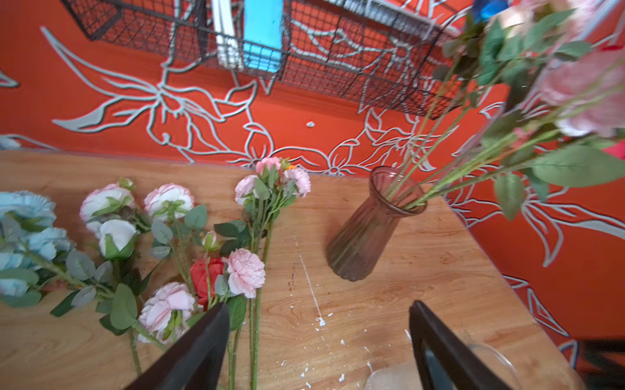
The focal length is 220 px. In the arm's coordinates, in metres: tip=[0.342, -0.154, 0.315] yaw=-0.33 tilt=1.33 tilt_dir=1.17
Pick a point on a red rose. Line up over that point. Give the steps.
Red rose: at (215, 264)
Going straight down, the gripper lands: below the picture
Offset right in the picture ≈ -0.086 m
Offset up in the picture ≈ 0.146 m
Picture right, in the arm's axes = (cos(yaw), sin(yaw)) = (cos(-0.33), sin(-0.33)) = (0.946, -0.324)
Picture up, in the arm's axes = (-sin(yaw), cos(yaw)) = (0.324, 0.946)
Move = offset right × picture right + offset up × picture up = -0.086 × (0.946, -0.324) + 0.146 × (0.324, 0.946) = (-0.034, 0.166) m
Goal = tip + move = (0.342, -0.154) + (-0.034, 0.166) = (0.308, 0.012) m
Length of the move = √((-0.034)² + 0.166²) = 0.169 m
Lined up to begin with (within 0.02 m)? 0.169 ≥ 0.02, so no
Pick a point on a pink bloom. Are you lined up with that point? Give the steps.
Pink bloom: at (246, 267)
Going straight down, the gripper lands: below the picture
Offset right in the picture ≈ -0.040 m
Offset up in the picture ≈ 0.138 m
Picture right, in the arm's axes = (cos(yaw), sin(yaw)) = (cos(-0.33), sin(-0.33)) = (0.946, -0.324)
Picture up, in the arm's axes = (-sin(yaw), cos(yaw)) = (0.324, 0.946)
Move = offset right × picture right + offset up × picture up = -0.040 × (0.946, -0.324) + 0.138 × (0.324, 0.946) = (0.007, 0.144) m
Goal = tip + move = (0.342, -0.154) + (0.007, 0.144) = (0.349, -0.010) m
Length of the move = √(0.007² + 0.144²) = 0.144 m
Lined up (within 0.02 m)? 0.144 ≥ 0.02, so no
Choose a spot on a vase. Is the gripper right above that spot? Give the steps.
Vase: at (356, 245)
Going straight down, the gripper lands: below the picture
Offset right in the picture ≈ 0.140 m
Offset up in the picture ≈ 0.194 m
Picture right, in the arm's axes = (cos(yaw), sin(yaw)) = (cos(-0.33), sin(-0.33)) = (0.946, -0.324)
Picture up, in the arm's axes = (-sin(yaw), cos(yaw)) = (0.324, 0.946)
Move = offset right × picture right + offset up × picture up = 0.140 × (0.946, -0.324) + 0.194 × (0.324, 0.946) = (0.195, 0.138) m
Goal = tip + move = (0.342, -0.154) + (0.195, 0.138) = (0.537, -0.016) m
Length of the move = √(0.195² + 0.138²) = 0.239 m
Lined up (within 0.02 m)? 0.239 ≥ 0.02, so no
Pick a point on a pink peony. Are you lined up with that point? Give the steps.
Pink peony: at (172, 298)
Going straight down, the gripper lands: below the picture
Offset right in the picture ≈ -0.126 m
Offset up in the picture ≈ 0.095 m
Picture right, in the arm's axes = (cos(yaw), sin(yaw)) = (cos(-0.33), sin(-0.33)) = (0.946, -0.324)
Picture up, in the arm's axes = (-sin(yaw), cos(yaw)) = (0.324, 0.946)
Move = offset right × picture right + offset up × picture up = -0.126 × (0.946, -0.324) + 0.095 × (0.324, 0.946) = (-0.088, 0.131) m
Goal = tip + move = (0.342, -0.154) + (-0.088, 0.131) = (0.254, -0.023) m
Length of the move = √((-0.088)² + 0.131²) = 0.158 m
Lined up (within 0.02 m)? 0.158 ≥ 0.02, so no
